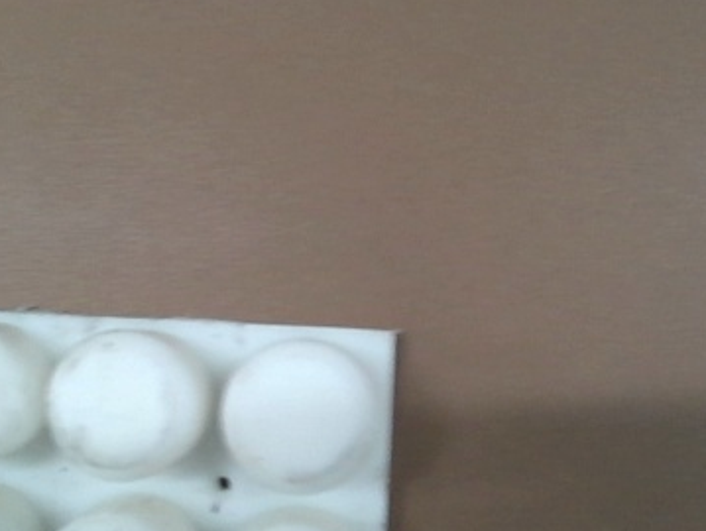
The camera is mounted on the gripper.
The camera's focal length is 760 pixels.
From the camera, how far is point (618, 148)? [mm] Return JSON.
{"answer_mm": 156}
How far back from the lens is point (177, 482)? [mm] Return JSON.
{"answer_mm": 146}
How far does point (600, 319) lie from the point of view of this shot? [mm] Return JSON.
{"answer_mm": 152}
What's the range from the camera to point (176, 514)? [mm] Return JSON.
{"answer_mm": 143}
